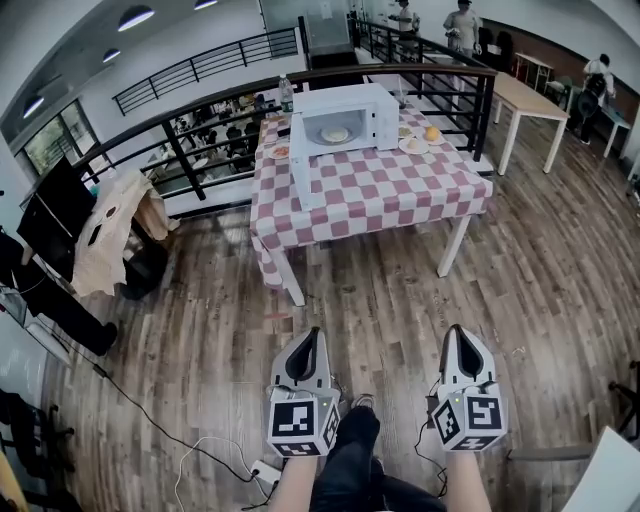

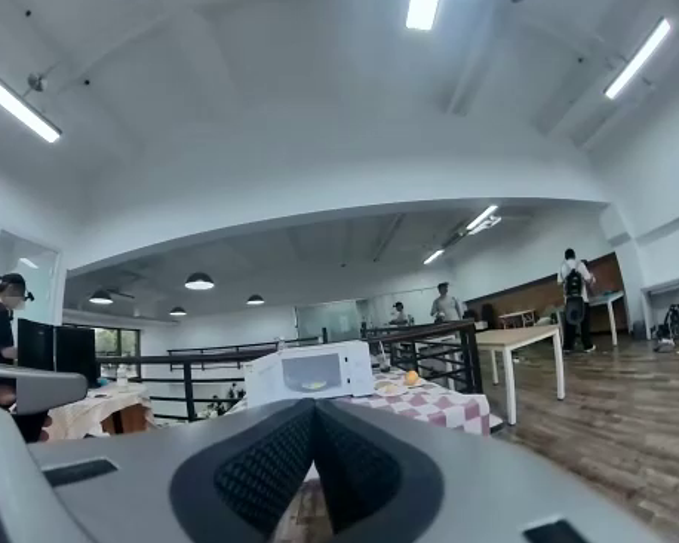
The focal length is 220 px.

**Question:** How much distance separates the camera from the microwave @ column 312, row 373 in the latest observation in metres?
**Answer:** 1.09

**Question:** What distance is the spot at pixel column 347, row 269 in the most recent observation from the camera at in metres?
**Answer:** 5.36

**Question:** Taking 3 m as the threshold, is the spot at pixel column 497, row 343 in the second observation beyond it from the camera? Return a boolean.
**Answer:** False

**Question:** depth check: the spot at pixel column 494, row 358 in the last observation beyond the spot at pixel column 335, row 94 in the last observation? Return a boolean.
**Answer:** True

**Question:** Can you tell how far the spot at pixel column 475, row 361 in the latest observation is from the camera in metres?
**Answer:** 1.76

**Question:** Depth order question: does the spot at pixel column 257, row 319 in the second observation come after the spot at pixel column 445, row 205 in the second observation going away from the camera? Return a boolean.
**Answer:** True

